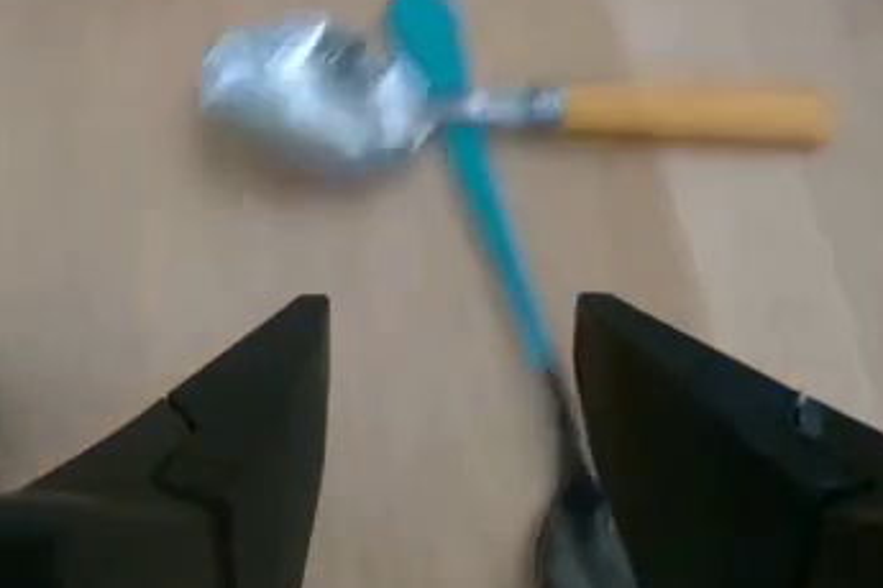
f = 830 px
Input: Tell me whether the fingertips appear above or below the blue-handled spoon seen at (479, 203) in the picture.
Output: Below.
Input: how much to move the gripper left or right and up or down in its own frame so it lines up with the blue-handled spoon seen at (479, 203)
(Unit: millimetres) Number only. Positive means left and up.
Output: [-17, -25]
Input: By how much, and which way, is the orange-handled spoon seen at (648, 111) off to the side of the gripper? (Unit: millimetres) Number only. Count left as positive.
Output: -67
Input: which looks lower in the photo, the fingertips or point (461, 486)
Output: Point (461, 486).
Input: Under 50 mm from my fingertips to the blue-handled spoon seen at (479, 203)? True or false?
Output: False.
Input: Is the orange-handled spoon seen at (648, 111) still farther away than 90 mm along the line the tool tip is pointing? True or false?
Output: True.
